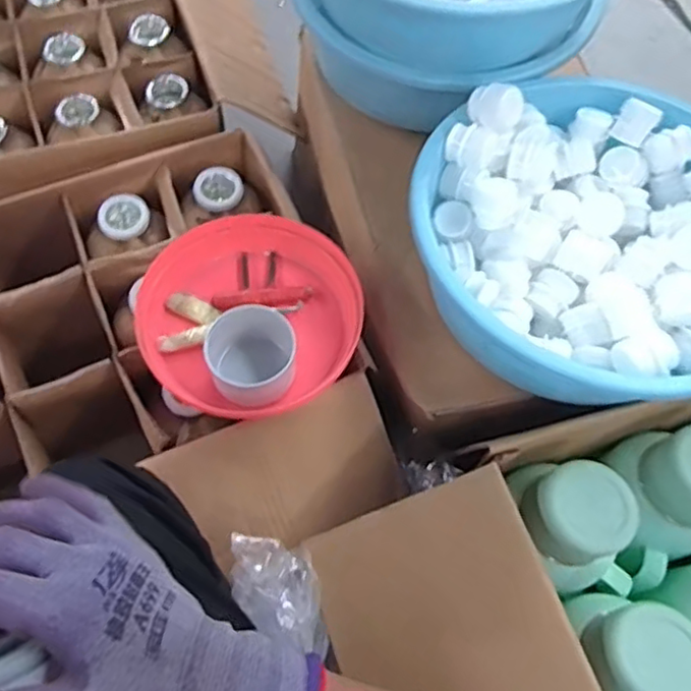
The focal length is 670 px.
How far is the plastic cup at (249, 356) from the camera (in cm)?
66.4
